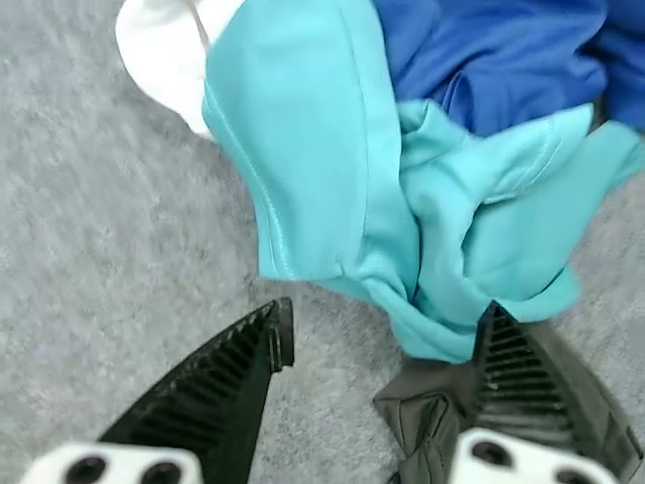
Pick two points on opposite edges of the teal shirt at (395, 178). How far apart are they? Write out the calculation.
True size ≈ 18.6 cm
Endpoints: (205, 83), (566, 263)
Size in the image = sqrt((566 - 205)^2 + (263 - 83)^2) = 403 px
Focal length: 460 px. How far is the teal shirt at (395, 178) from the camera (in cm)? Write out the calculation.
Distance = focal length * true size / size in the image = 460 * 18.6 / 403 = 21.2 cm
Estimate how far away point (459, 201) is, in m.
0.19
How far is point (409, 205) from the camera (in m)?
0.20
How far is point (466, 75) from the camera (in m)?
0.21
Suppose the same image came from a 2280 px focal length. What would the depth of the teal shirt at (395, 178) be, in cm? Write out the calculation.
Distance = focal length * true size / size in the image = 2280 * 18.6 / 403 = 105.2 cm
